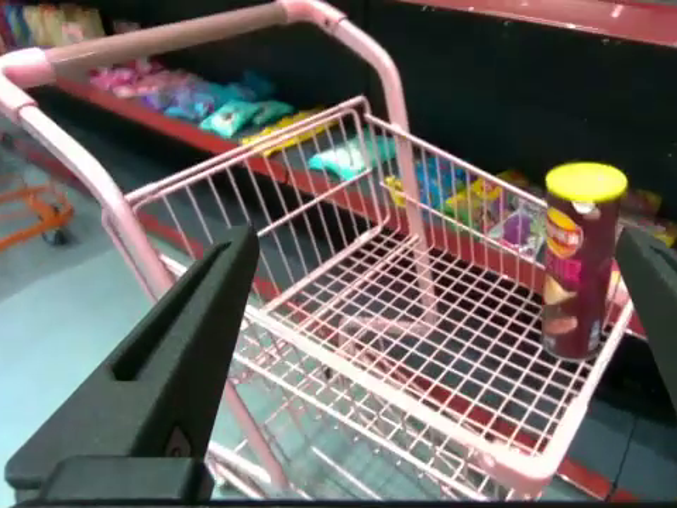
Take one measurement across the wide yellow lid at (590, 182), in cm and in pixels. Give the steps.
Actual span ≈ 7.1 cm
Endpoints: (546, 182), (626, 182)
Span in the image = 626 - 546 = 80 px
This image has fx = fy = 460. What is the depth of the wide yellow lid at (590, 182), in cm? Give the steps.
Distance from the camera = focal length · actual span / span in the image = 460 · 7.1 / 80 = 40.8 cm
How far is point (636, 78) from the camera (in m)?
0.82
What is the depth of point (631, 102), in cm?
84.2
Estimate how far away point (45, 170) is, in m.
1.98
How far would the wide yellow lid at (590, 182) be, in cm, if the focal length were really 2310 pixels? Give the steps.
Distance from the camera = focal length · actual span / span in the image = 2310 · 7.1 / 80 = 205.0 cm
